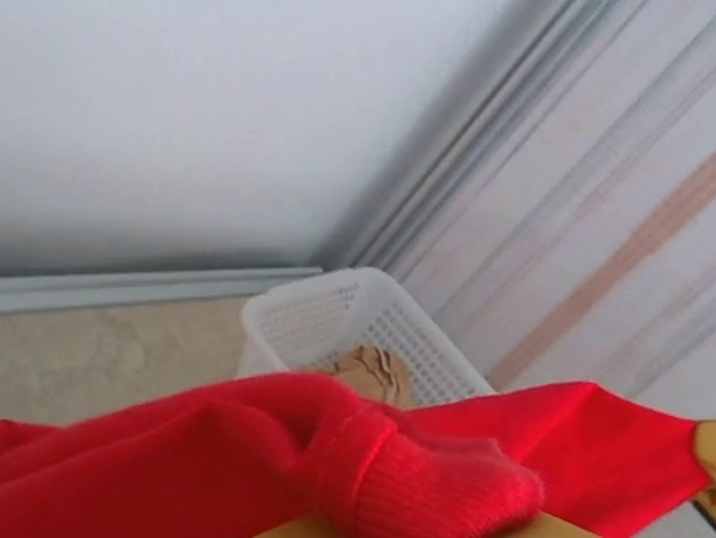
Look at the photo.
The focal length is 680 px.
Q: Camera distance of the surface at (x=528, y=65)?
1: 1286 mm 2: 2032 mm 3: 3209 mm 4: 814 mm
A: 4
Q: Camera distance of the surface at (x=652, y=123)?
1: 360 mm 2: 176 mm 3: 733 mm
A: 3
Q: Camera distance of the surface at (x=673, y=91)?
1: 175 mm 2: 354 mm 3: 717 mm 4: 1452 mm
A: 3
